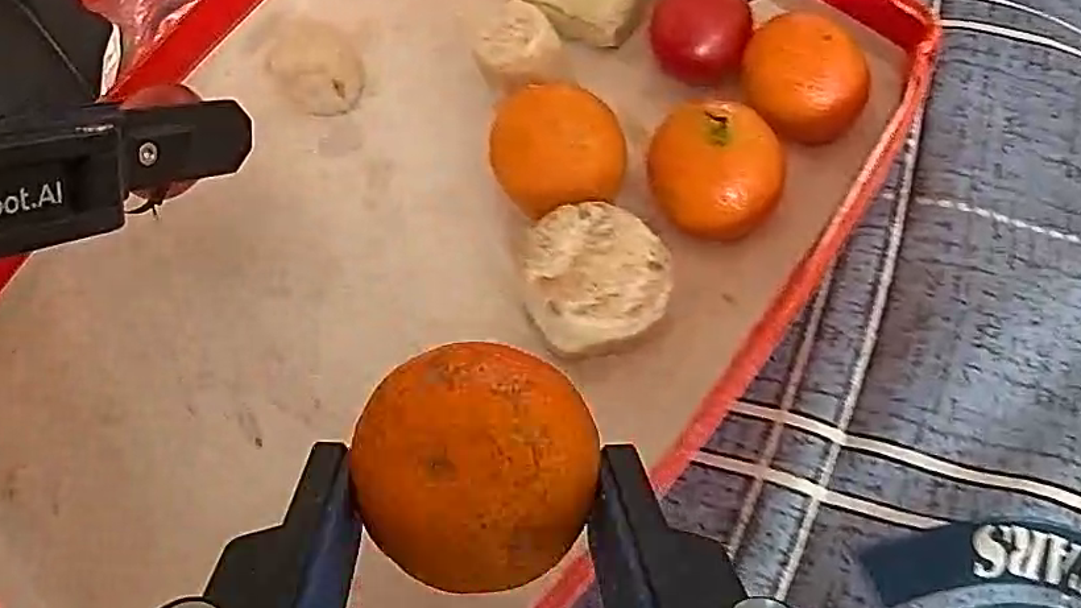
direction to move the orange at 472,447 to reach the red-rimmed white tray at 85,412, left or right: left
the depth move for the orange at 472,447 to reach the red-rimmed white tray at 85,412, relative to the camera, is farther
